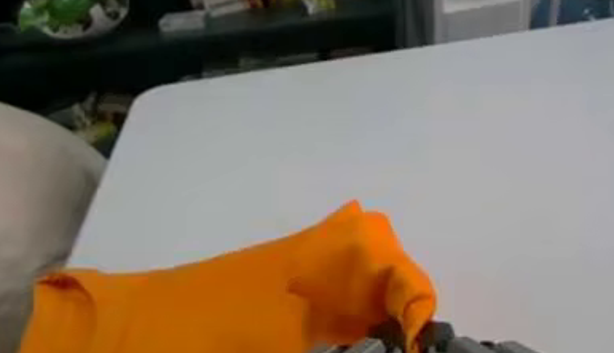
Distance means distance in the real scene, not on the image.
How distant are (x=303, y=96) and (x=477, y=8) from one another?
1.115 meters

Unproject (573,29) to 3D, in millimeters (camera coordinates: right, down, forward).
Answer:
(289, -160, 545)

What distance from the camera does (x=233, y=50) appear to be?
6.148ft

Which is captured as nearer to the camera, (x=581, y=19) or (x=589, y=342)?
(x=589, y=342)

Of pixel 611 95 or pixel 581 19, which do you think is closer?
pixel 611 95

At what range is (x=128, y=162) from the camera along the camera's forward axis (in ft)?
1.605

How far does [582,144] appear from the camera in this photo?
1.291ft

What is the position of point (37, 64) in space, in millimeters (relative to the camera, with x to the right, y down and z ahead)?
(-742, -307, 1597)

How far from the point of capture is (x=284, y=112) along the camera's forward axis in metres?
0.508

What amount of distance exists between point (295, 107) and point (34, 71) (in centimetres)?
134.2

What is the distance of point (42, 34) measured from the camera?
5.189 feet

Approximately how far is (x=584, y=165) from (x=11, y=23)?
171.0cm

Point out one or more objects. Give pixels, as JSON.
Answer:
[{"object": "orange fabric", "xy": [378, 281]}]

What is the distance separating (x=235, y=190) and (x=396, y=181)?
12.8cm

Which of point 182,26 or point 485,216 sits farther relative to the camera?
point 182,26

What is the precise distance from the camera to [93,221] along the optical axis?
1.411 feet

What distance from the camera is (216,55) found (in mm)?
1870

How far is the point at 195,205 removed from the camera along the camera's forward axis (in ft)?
1.387
